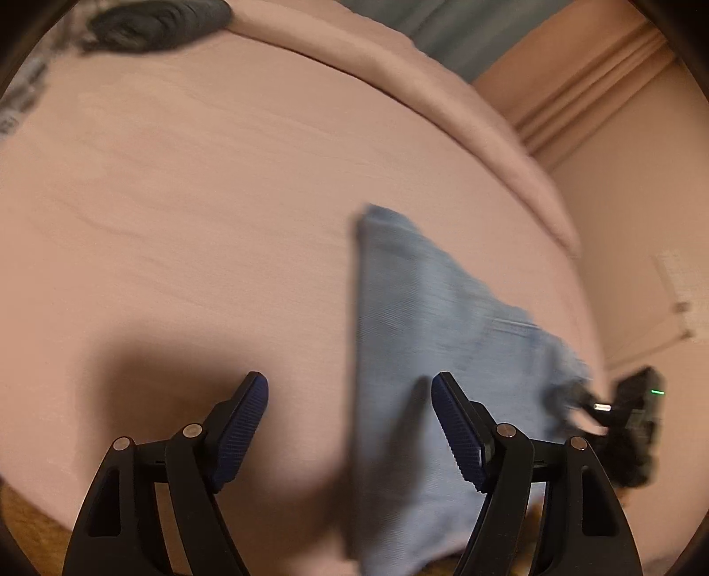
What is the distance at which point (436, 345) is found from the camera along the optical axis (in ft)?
0.48

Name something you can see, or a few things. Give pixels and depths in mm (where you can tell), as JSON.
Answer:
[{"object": "pink bed", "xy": [200, 200], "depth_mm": 134}, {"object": "socket", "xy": [674, 284]}, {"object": "rolled pink duvet", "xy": [399, 67], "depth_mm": 388}]

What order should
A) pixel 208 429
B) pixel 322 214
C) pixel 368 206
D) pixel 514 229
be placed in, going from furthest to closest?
pixel 514 229 > pixel 368 206 > pixel 322 214 > pixel 208 429

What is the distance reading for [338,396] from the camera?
0.428 ft

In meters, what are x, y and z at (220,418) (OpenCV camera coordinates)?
(-0.043, 0.038, 0.073)

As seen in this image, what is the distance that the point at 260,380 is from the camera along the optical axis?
102 mm

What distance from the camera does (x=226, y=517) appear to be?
0.08 meters

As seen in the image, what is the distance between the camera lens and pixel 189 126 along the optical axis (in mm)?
152

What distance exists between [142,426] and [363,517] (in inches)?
4.22

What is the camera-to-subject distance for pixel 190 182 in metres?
0.14

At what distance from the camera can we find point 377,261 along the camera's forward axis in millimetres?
164

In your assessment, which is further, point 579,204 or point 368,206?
point 579,204

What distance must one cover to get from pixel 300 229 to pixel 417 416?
0.420 ft

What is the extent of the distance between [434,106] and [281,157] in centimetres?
44.5

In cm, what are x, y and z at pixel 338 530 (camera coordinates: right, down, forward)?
(-0.8, 11.1, 9.7)

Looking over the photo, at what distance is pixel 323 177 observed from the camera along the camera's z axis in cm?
20.1

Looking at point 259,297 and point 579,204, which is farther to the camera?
point 579,204

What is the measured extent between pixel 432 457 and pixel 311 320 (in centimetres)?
9.7
